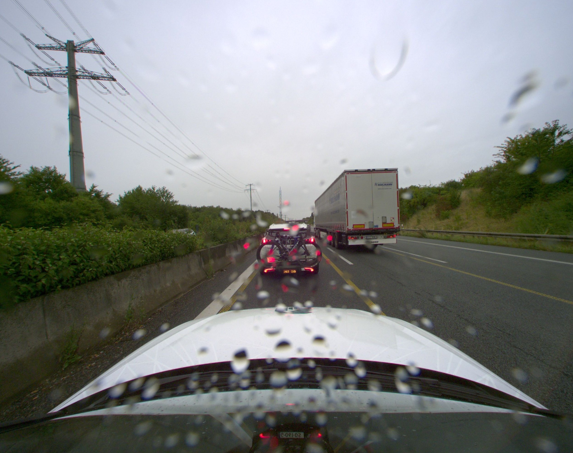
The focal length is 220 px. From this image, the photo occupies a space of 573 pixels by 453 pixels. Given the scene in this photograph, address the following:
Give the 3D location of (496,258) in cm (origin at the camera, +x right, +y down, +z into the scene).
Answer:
(853, 125, 884)

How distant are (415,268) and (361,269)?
1790 millimetres

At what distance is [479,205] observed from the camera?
23.8 meters

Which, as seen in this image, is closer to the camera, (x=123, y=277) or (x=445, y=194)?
(x=123, y=277)

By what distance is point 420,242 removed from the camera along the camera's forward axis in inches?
649

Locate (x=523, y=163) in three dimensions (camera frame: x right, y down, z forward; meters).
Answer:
(23.99, -6.31, 21.90)

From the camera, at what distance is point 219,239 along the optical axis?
356 inches

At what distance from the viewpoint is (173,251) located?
4.83 meters

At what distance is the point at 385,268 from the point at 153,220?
136ft

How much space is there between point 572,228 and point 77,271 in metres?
19.1

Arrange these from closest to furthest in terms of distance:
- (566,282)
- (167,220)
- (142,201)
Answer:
(566,282) → (142,201) → (167,220)

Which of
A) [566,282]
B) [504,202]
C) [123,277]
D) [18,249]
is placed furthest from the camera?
[504,202]

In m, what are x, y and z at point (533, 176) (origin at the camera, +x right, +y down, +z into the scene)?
(22.06, -4.36, 19.28)

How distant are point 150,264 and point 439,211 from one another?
32.3 meters

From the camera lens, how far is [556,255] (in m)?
8.99

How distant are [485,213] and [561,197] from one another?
7.89m

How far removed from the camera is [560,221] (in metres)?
12.0

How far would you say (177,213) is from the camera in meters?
47.0

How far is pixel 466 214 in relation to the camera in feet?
78.8

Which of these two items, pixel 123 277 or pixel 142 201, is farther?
pixel 142 201

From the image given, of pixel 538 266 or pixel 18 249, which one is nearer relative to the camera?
pixel 18 249

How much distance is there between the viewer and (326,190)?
16.1 metres

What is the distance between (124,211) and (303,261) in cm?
4543
